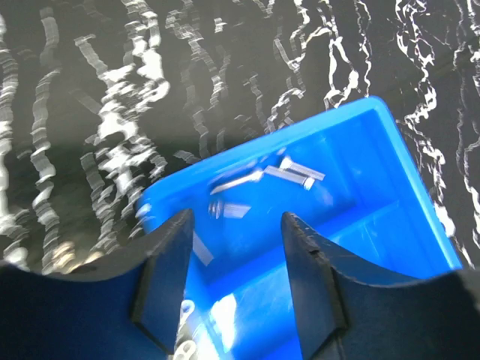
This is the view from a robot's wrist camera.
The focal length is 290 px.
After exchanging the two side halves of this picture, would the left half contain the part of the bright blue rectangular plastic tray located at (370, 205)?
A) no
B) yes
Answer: B
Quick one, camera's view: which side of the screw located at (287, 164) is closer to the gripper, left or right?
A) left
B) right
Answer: A
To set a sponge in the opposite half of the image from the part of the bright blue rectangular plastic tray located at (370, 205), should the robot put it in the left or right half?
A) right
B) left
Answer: B
